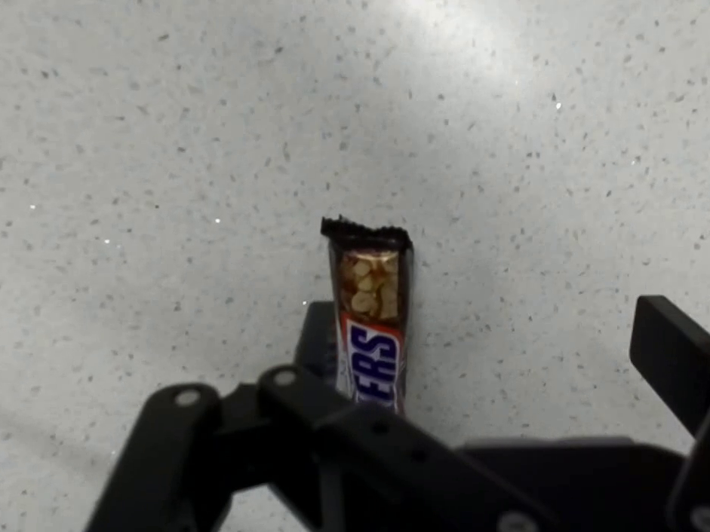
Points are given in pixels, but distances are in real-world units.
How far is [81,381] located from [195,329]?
0.05 metres

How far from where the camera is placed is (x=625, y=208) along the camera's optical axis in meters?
0.22

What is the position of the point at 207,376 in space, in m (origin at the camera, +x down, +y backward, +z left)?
(0.046, -0.231, 0.061)

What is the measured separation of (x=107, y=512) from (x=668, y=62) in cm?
23.4

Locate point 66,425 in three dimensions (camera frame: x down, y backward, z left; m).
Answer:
(0.065, -0.233, 0.118)

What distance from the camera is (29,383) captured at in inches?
8.94

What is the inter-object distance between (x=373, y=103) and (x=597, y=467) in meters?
0.15

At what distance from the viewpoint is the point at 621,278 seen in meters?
0.23

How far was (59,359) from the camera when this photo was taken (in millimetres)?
225

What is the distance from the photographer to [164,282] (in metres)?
0.22

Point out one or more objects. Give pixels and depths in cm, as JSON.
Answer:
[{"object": "bar", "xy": [370, 294], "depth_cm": 20.3}]

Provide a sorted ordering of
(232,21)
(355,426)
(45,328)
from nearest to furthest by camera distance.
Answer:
(355,426), (232,21), (45,328)

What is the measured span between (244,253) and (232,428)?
0.12 meters

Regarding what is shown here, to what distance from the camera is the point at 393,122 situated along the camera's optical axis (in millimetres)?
209

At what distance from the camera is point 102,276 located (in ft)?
0.71

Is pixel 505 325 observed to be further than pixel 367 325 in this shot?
Yes

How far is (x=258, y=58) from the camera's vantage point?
20.0 centimetres

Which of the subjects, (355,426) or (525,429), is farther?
(525,429)
